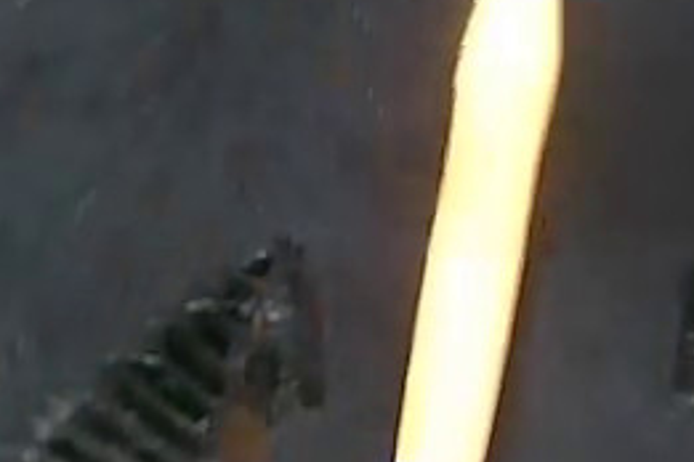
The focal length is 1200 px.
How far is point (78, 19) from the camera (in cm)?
13.7
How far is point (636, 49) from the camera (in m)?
0.14
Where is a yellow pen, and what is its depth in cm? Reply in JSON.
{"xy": [490, 104], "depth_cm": 13.9}
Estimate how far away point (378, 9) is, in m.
0.14
